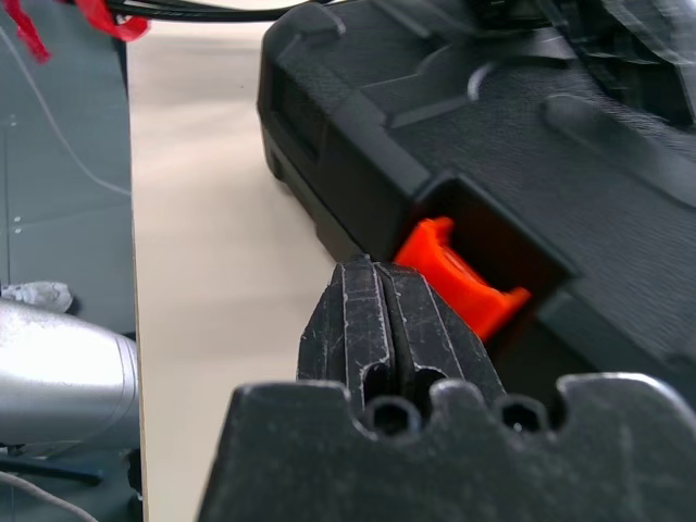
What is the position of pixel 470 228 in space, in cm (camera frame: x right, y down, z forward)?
(3.4, -0.8, 11.2)

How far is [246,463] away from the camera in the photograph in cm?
5.0

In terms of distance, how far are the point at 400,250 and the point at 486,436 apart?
0.073 m

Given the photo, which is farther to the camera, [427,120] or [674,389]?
[427,120]

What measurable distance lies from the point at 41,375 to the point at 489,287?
289mm

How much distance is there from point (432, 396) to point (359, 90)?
0.102 metres

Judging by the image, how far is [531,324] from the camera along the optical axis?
0.099m

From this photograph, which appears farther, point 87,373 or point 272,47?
point 87,373

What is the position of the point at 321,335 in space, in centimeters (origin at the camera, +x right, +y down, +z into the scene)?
(-0.3, 1.2, 7.0)

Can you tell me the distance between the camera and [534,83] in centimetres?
13.8

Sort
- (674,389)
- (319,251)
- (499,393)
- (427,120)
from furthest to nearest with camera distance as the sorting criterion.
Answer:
(319,251), (427,120), (674,389), (499,393)

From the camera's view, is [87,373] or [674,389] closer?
[674,389]

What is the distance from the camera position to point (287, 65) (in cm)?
14.3

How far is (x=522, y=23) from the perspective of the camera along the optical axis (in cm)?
15.1

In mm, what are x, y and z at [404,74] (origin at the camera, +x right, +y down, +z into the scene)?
(20, -60, 139)

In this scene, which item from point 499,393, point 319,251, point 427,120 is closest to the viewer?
point 499,393

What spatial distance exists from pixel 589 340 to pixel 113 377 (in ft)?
1.007

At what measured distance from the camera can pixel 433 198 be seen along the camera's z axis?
112 mm

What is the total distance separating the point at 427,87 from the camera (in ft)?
0.441

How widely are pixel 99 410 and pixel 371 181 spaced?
0.282 m

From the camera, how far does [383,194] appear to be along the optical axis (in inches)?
4.64

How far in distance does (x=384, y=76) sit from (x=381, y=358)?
0.105 metres

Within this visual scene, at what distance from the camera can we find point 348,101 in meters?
0.131
